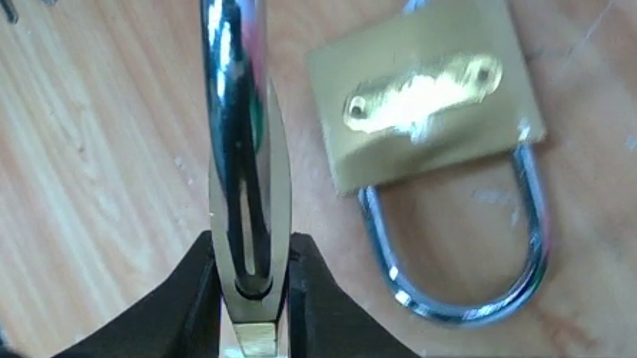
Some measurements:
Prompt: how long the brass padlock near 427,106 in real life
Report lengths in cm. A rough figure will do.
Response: 10

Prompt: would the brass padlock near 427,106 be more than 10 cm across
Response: no

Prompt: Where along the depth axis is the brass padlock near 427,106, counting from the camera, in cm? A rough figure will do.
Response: 19

